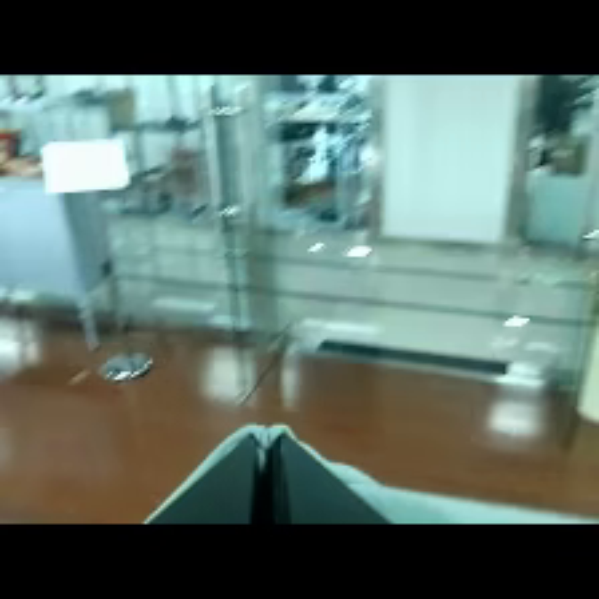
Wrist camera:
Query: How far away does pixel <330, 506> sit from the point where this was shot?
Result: About 138 millimeters.
